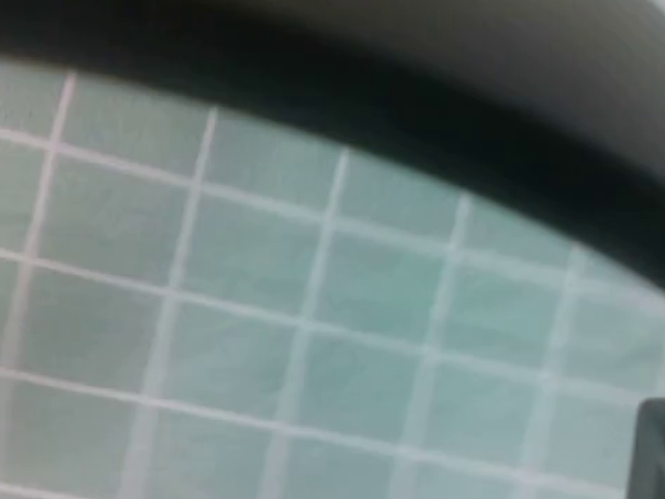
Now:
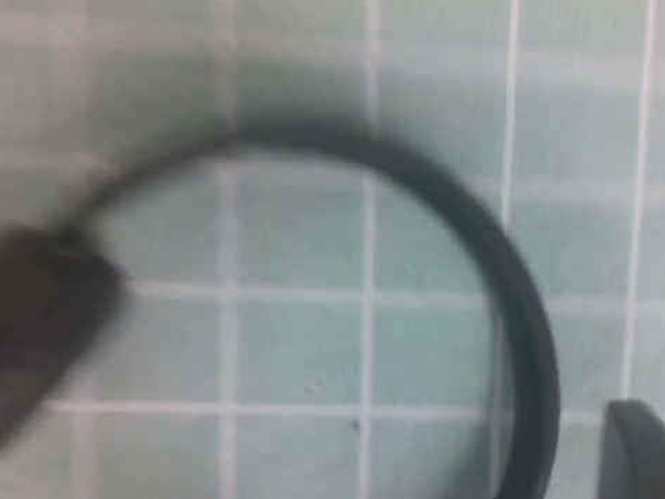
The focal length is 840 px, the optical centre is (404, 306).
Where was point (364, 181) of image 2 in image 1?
out of view
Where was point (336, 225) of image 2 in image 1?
out of view
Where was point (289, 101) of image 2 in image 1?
out of view
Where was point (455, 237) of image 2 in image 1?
out of view
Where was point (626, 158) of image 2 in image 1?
out of view
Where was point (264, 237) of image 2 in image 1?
out of view
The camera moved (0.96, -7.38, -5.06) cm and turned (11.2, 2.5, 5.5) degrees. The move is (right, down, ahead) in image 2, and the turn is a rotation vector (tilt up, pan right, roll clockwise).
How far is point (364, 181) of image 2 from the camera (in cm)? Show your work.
Same point in image 1: out of view, so can't triangulate
Depth by eye ≈ 36.3 cm
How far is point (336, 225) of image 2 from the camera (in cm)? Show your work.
Same point in image 1: out of view, so can't triangulate
Depth by eye ≈ 36.1 cm
